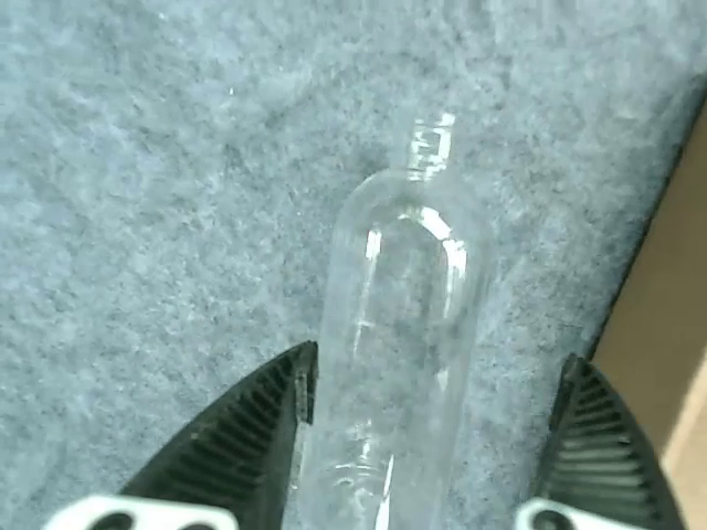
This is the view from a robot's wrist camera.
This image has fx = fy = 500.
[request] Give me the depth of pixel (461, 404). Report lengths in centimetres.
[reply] 16.1 centimetres, roughly.
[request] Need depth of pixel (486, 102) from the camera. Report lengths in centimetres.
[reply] Somewhere near 14.6 centimetres.
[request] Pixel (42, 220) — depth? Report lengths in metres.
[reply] Around 0.137 metres.
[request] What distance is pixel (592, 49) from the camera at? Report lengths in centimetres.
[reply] Roughly 14.7 centimetres.
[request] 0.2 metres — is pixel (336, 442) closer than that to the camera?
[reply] yep
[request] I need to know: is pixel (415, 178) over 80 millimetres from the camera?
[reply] yep
